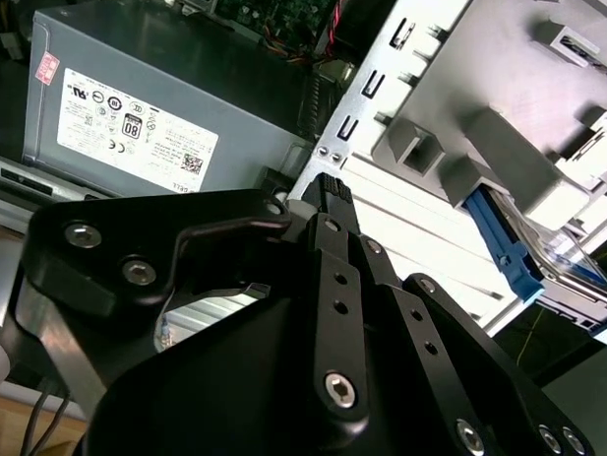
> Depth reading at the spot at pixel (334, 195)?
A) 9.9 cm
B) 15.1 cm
B
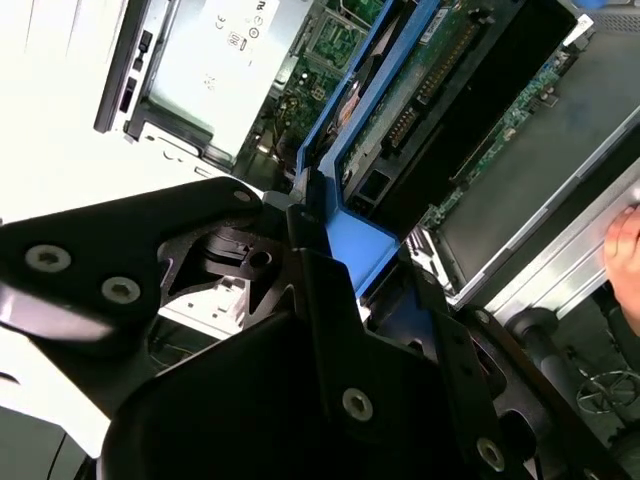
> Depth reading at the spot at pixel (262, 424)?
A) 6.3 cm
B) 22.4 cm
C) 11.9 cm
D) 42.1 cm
A
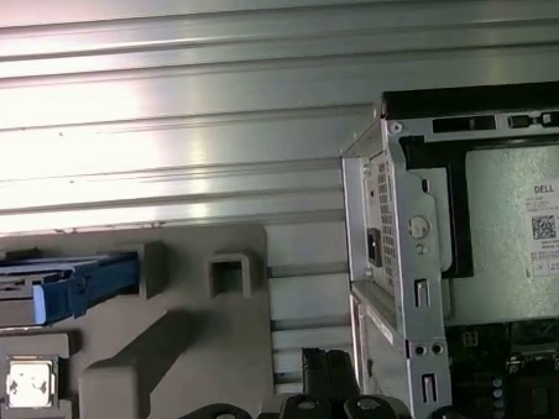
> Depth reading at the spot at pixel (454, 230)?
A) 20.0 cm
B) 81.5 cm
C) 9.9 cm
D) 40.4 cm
A
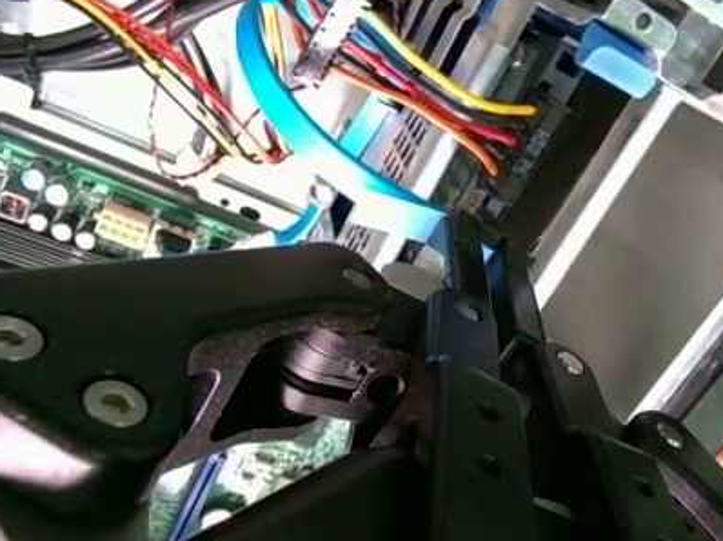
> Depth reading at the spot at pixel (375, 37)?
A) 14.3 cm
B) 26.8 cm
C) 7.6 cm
A
